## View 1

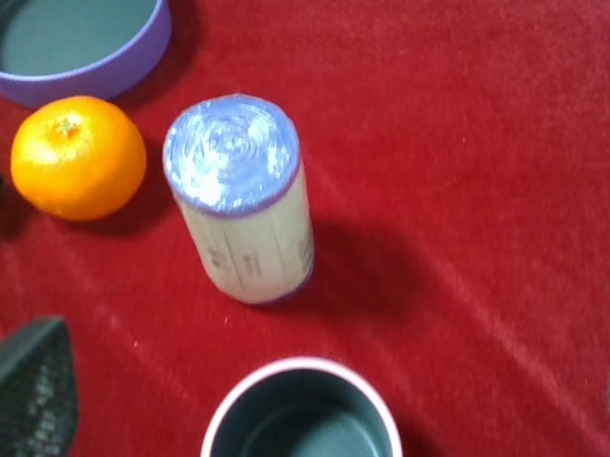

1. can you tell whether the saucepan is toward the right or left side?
Left.
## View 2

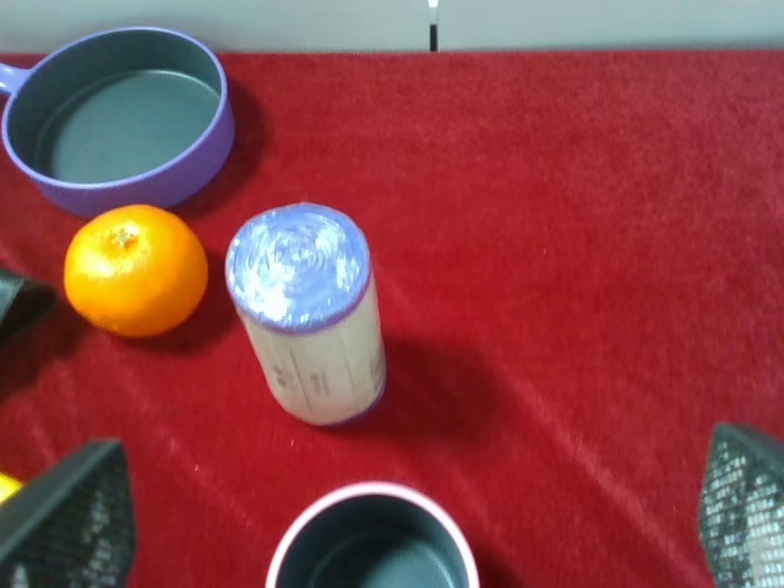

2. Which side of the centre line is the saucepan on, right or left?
Left.
